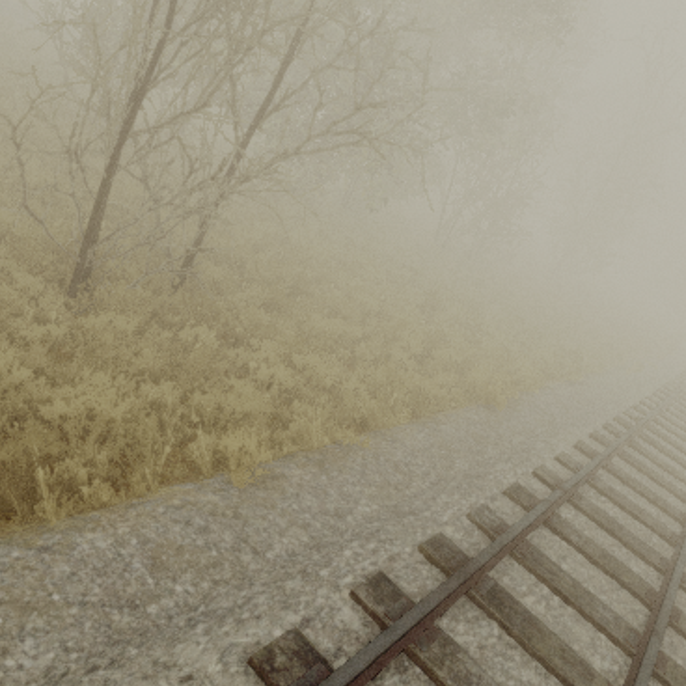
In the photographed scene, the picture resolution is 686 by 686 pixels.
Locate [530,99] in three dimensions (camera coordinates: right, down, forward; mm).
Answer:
(6373, -8244, 18958)

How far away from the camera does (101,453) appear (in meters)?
5.50

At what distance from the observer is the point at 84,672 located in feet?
11.7

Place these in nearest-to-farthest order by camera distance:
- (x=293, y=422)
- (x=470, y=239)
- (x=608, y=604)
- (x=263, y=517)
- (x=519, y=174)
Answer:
(x=263, y=517) → (x=608, y=604) → (x=293, y=422) → (x=519, y=174) → (x=470, y=239)

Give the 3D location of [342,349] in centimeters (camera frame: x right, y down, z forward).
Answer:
(6, 9, 986)

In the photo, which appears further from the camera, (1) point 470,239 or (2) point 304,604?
(1) point 470,239

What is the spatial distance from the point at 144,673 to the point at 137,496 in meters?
1.87

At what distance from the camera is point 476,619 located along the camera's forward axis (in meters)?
4.87

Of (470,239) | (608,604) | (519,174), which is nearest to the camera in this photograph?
(608,604)

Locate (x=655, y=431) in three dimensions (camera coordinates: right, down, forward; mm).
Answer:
(6727, 1914, 12011)

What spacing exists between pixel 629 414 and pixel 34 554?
11515 mm

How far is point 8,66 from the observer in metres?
17.1

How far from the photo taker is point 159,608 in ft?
13.5

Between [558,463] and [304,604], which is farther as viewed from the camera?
[558,463]

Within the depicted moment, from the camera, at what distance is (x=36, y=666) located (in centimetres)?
354

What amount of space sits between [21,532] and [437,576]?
309cm

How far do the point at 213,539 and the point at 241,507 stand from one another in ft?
1.56

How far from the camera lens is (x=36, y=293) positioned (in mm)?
7505

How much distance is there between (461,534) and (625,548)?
102 inches

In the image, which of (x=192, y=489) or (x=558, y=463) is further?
(x=558, y=463)

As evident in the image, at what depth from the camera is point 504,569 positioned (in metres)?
5.62

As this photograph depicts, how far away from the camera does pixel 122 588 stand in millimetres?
4138
